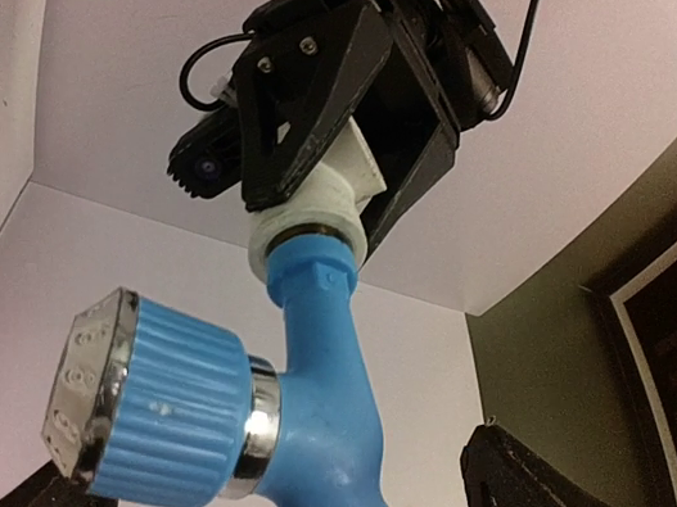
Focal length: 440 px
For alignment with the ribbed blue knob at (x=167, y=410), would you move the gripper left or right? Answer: left
